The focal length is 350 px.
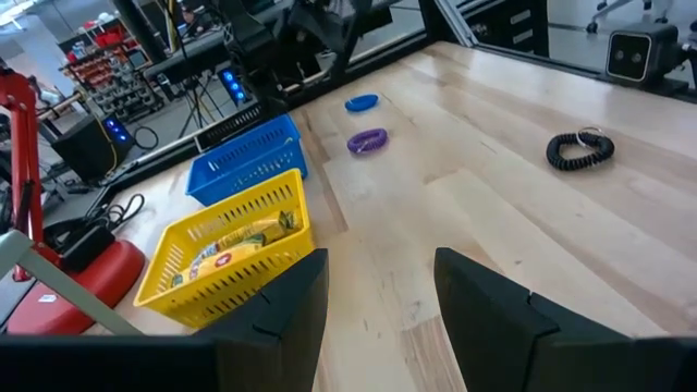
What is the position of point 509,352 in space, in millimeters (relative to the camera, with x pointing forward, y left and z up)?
(66, -30, -29)

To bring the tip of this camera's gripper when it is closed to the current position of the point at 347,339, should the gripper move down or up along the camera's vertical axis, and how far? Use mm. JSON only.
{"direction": "down", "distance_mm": 80}

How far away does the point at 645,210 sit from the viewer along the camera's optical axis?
9.47 inches

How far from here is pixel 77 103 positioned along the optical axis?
16.087ft

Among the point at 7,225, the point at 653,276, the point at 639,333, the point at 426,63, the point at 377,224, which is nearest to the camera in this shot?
the point at 639,333

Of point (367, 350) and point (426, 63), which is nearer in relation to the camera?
point (367, 350)

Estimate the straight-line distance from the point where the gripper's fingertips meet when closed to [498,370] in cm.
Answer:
4.6

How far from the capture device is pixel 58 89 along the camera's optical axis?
4851 millimetres

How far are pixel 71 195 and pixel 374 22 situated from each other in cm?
454.3

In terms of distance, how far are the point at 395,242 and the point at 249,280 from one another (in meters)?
0.13

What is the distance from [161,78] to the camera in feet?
3.46

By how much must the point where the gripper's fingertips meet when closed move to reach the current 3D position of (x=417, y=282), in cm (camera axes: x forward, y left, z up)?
(15.5, -3.9, -4.3)

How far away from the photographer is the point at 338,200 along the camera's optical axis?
15.35 inches

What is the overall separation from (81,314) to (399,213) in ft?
1.15

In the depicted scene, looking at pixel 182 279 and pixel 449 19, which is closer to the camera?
pixel 182 279

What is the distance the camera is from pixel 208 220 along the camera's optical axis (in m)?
0.36

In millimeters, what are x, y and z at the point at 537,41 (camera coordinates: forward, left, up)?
(742, -394, 335)

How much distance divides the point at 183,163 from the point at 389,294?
0.59 meters

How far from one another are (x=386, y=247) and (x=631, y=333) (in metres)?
0.17

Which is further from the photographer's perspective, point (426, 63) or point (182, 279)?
point (426, 63)

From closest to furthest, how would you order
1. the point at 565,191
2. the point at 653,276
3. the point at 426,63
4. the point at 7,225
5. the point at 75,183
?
the point at 653,276 < the point at 565,191 < the point at 7,225 < the point at 426,63 < the point at 75,183

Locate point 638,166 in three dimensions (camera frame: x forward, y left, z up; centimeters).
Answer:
(27.2, -22.4, 2.6)

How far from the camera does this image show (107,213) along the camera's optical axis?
55.1 cm

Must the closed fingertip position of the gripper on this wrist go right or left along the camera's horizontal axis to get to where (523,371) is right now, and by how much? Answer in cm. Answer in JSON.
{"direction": "right", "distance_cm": 2.1}

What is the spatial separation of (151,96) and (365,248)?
6.10 metres

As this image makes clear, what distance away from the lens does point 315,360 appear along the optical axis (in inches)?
3.42

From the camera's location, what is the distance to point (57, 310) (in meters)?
0.37
